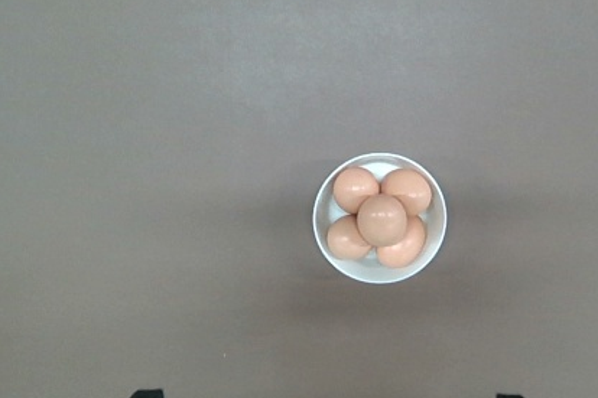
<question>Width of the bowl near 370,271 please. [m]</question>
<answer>0.122 m.</answer>
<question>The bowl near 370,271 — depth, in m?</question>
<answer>0.518 m.</answer>
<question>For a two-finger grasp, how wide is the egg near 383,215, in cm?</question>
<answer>4.3 cm.</answer>
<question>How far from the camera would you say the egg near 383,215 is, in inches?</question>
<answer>19.0 in.</answer>
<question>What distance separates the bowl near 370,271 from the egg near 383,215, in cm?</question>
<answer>6.5 cm.</answer>
